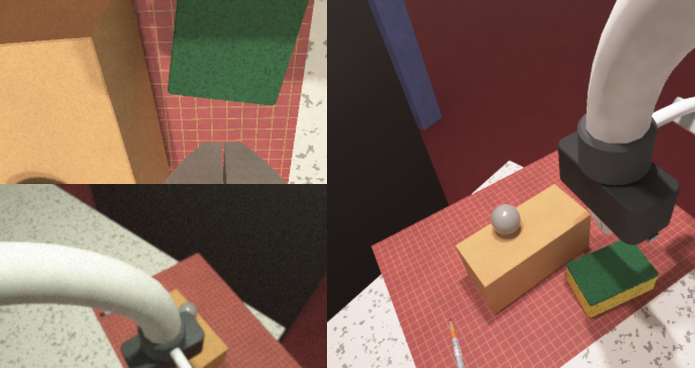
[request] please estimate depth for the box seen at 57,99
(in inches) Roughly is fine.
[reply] 7 inches
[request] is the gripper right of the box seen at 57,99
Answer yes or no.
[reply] yes
